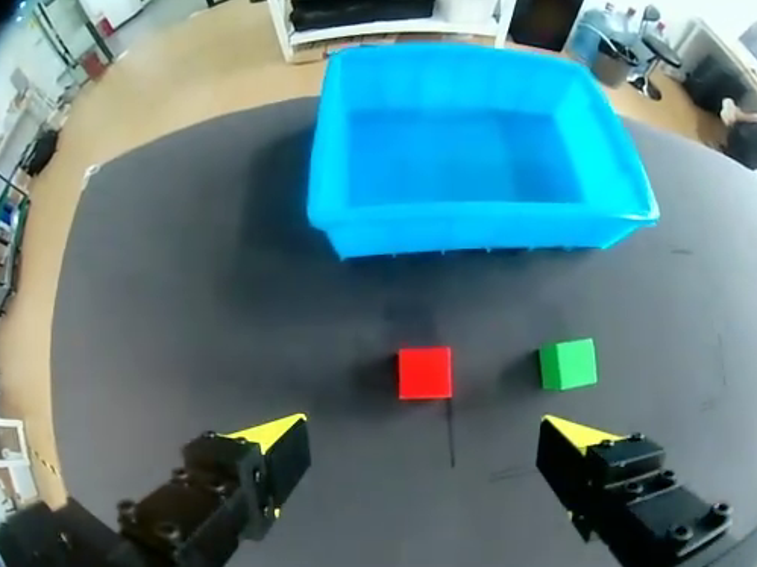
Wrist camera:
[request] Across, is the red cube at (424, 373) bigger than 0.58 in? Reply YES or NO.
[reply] YES.
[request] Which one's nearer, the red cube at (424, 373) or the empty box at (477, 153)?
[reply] The red cube.
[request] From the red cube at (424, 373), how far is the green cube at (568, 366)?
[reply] 3.6 in.
